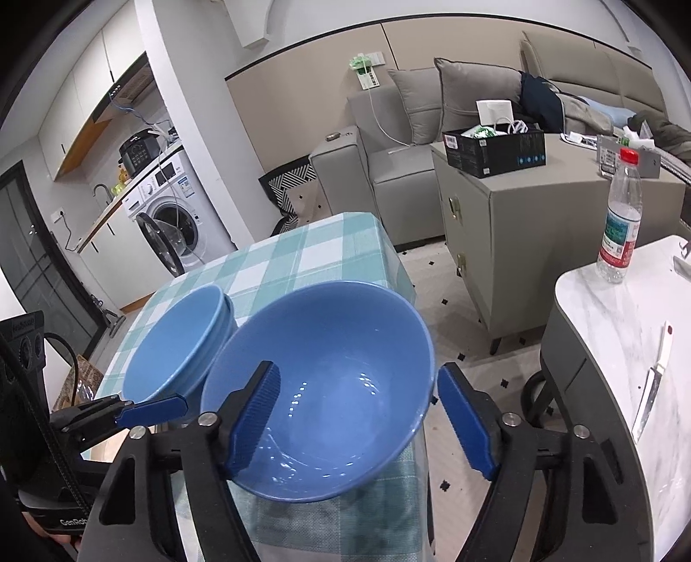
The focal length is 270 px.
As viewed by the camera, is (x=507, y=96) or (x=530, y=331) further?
(x=507, y=96)

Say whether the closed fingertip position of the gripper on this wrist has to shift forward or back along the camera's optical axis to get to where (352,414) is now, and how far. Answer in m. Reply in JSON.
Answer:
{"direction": "forward", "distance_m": 0.070}

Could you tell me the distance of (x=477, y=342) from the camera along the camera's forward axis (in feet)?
2.360

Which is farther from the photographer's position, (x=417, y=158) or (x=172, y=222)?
(x=172, y=222)

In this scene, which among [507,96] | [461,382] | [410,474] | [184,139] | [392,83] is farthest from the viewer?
[392,83]

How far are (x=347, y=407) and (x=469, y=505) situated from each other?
486 mm

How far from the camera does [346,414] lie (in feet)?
0.660

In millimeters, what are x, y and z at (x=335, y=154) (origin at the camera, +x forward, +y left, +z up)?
(845, 80, 517)

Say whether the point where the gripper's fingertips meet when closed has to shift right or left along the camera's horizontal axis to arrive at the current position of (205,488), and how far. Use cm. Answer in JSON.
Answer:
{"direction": "left", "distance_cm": 4.1}

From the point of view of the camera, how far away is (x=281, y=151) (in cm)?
151.9

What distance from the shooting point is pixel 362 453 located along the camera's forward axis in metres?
0.171

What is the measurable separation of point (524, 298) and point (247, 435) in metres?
0.572

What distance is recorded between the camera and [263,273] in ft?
1.520

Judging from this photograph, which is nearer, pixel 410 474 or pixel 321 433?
pixel 410 474

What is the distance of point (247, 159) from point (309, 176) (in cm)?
44.3

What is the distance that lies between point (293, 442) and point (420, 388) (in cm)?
11.6

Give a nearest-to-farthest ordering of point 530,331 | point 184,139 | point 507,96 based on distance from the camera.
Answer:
1. point 530,331
2. point 507,96
3. point 184,139

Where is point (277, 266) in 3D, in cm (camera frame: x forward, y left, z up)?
(46.0, 14.4, 5.7)

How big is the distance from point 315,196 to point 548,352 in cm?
171.0

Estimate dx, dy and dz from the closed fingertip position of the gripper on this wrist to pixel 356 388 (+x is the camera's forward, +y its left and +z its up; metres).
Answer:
(0.083, 0.002, -0.038)

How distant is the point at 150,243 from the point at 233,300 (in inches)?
55.47

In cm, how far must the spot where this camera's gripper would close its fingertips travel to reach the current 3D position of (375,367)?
8.2

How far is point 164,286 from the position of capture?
63.8 centimetres

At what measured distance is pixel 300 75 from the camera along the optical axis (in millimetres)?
1160

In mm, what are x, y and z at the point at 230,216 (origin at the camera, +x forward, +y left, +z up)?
(1271, 694, 446)

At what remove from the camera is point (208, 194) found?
116.9 cm

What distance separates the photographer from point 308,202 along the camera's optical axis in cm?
176.8
